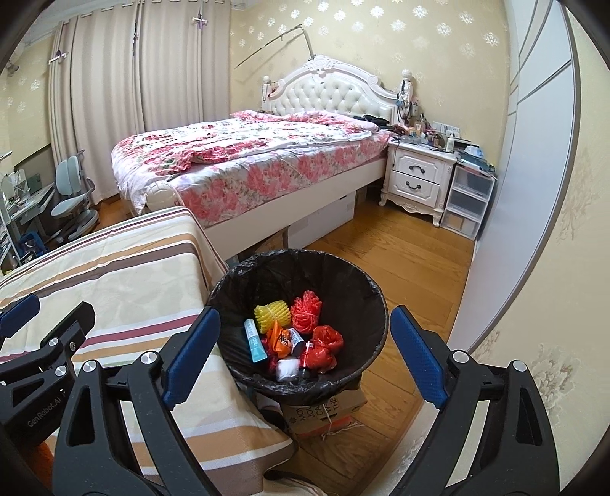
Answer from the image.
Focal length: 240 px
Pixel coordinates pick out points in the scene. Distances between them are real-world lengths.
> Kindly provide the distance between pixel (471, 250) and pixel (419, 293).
701 mm.
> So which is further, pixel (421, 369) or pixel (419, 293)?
Pixel (419, 293).
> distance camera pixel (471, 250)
1381 mm.
